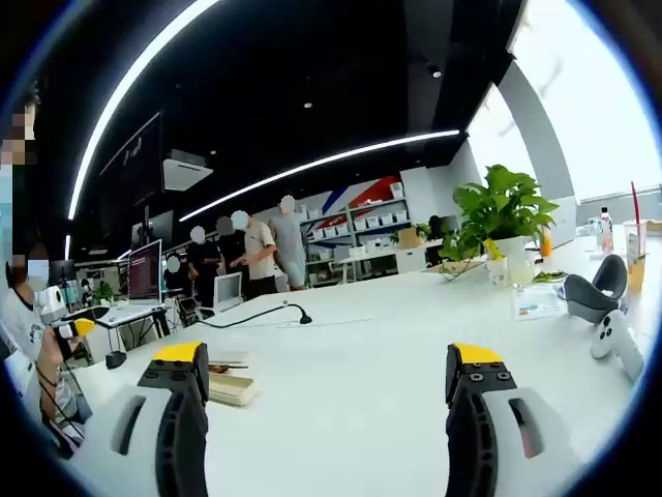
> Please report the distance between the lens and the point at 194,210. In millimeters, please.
4277 millimeters
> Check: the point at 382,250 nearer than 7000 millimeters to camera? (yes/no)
yes
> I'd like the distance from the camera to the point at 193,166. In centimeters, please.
254.6 centimeters
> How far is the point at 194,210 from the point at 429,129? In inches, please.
207.5 inches
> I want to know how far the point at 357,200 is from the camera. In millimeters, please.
5217 millimeters
